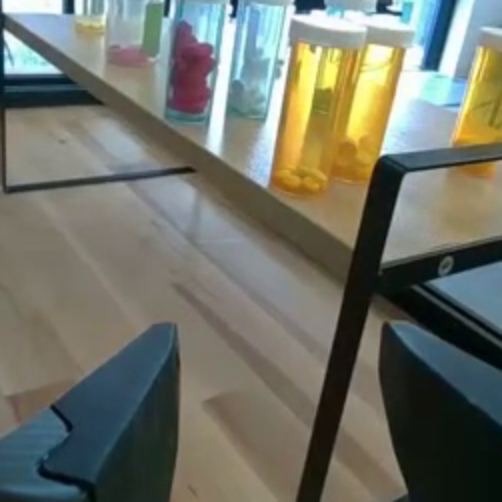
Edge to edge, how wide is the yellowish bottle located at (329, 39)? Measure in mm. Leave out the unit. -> 25
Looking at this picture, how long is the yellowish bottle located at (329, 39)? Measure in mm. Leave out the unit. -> 63
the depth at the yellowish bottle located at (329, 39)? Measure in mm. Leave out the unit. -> 225
